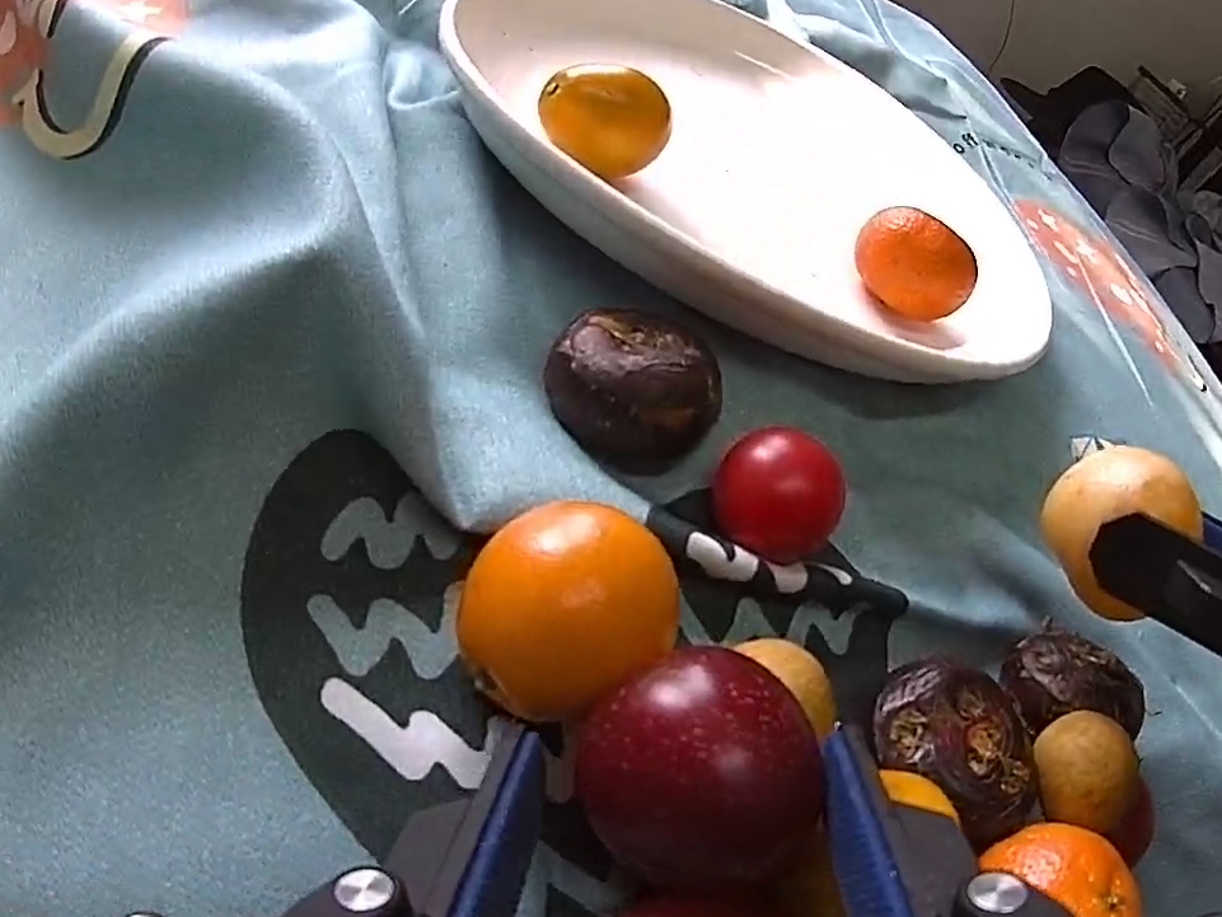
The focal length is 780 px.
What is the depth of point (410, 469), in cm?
14.0
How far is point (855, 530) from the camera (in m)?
0.20
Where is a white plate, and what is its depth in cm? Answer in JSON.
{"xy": [783, 153], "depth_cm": 30.6}
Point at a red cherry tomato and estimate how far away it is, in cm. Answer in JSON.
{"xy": [777, 491], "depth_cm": 16.8}
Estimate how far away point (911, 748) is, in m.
0.15
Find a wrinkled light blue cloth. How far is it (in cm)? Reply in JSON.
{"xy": [34, 594], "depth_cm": 9.8}
